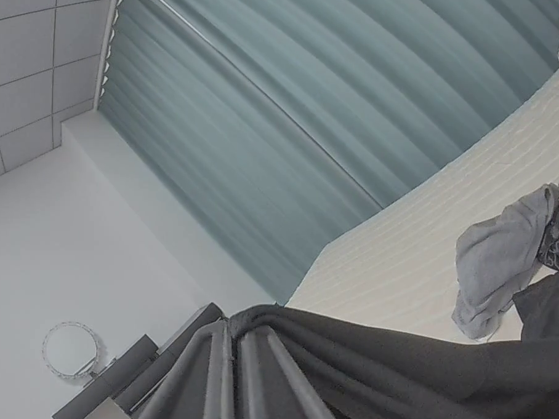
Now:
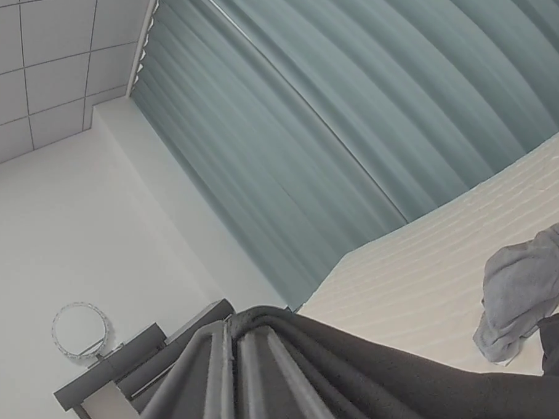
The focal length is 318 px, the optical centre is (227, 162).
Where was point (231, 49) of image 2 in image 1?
[194, 54]
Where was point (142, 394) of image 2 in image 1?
[141, 406]
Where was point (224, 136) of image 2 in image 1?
[195, 142]
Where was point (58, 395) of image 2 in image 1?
[56, 417]
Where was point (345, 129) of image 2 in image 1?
[313, 123]
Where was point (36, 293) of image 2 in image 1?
[23, 318]
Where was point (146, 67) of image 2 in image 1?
[112, 79]
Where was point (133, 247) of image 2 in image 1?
[116, 261]
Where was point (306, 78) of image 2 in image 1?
[270, 76]
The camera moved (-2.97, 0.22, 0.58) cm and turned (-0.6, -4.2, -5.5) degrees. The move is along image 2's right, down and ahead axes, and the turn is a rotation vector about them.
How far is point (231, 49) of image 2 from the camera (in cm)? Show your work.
Match in image 1: (194, 54)
Lens distortion: small
Without the rotation = (194, 54) rotated by (0.6, 4.2, 5.5) degrees = (228, 49)
Shift in x = 228 - 231 = -3 px, too small to triangulate
Depth by eye ≈ 223.3 cm
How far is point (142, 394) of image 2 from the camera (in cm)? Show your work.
Match in image 1: (141, 406)
Lens distortion: too large to triangulate
Depth by eye ≈ 208.4 cm
